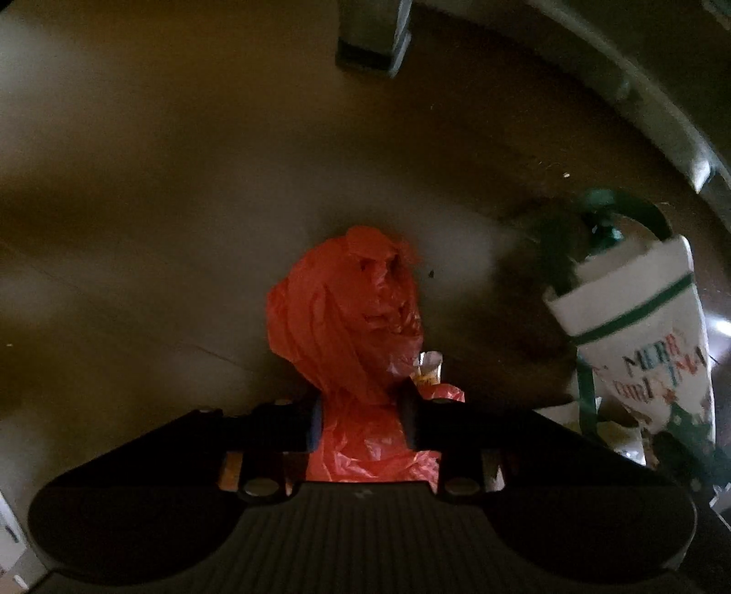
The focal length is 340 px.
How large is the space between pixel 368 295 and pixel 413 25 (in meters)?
0.15

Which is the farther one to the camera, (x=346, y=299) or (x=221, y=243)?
(x=221, y=243)

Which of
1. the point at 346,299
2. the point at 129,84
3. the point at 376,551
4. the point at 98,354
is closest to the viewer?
the point at 376,551

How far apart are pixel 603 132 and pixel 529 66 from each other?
0.204 ft

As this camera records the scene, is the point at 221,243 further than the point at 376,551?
Yes

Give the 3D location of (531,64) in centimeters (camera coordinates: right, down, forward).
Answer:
(9.8, -13.8, 14.4)

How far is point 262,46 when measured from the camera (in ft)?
0.46

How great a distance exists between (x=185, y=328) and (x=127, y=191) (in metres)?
0.09

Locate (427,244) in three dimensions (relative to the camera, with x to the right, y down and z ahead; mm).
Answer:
(32, -29, 169)

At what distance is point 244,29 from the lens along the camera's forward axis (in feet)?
0.45

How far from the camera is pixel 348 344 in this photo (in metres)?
0.11

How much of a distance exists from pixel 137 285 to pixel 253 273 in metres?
0.08

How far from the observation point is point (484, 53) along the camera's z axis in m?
0.14

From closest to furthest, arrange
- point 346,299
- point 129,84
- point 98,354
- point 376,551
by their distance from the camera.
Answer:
1. point 376,551
2. point 346,299
3. point 129,84
4. point 98,354

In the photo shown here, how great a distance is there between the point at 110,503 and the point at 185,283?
14.4cm

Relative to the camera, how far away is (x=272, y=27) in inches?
5.43

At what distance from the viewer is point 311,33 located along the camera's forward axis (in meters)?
0.14

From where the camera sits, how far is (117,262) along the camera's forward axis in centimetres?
16.5

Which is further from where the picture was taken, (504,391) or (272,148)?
(504,391)

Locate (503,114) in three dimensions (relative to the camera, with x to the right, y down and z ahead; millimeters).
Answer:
(75, -101, 152)

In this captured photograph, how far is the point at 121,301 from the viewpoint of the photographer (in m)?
0.17

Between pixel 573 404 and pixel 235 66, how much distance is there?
293 mm

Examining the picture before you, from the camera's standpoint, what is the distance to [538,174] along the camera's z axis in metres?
0.16
